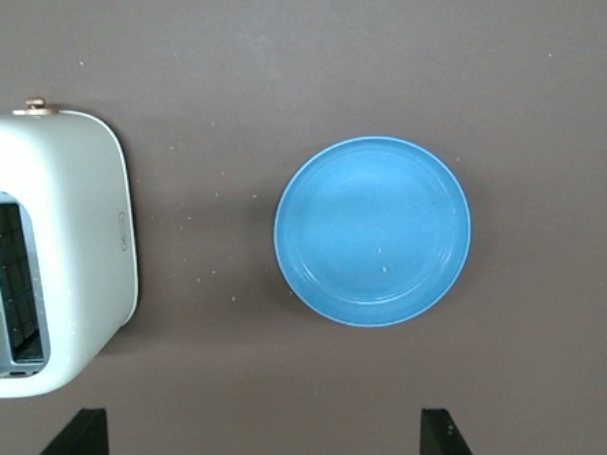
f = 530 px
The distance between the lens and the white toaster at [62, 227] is 400 mm.
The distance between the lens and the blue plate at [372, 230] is 551 mm.
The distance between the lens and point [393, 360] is 595 mm.
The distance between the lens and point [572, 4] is 510 mm.
